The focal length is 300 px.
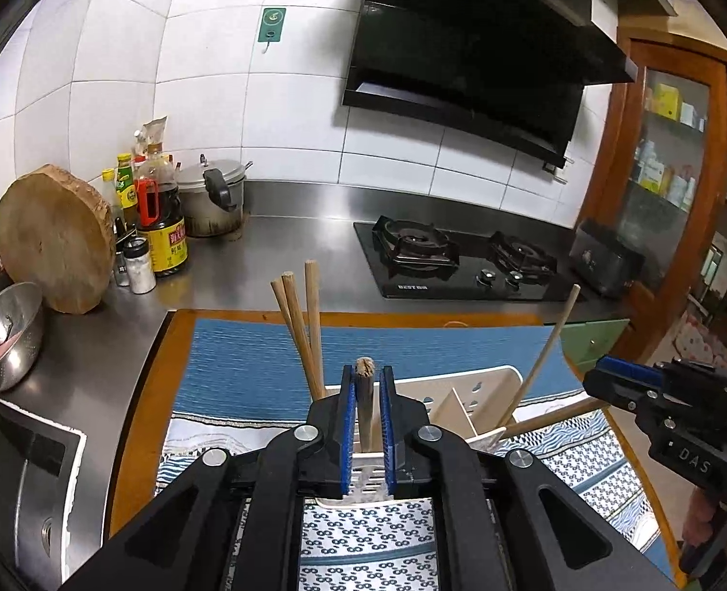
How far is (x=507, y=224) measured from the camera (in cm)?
110.1

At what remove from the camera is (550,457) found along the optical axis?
0.31 metres

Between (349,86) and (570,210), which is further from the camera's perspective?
(570,210)

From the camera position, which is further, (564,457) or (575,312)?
(575,312)

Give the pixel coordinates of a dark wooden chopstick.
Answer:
[363, 398]

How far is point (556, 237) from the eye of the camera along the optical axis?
117.9 cm

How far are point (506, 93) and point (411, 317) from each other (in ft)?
2.75

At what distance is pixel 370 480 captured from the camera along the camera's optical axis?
208 millimetres

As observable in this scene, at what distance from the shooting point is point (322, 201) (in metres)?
0.94

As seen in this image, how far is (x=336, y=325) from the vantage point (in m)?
0.51

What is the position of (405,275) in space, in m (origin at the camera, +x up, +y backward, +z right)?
(0.049, -0.732, 0.104)

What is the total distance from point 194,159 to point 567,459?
1.19 metres

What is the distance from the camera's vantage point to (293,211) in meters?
0.94

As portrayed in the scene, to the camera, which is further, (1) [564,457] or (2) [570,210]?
(2) [570,210]

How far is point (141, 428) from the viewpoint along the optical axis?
0.28 metres

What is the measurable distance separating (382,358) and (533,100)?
102.4 centimetres

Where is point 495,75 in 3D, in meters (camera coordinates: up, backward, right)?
(0.721, -0.699, 0.426)

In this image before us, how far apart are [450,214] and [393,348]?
753 mm
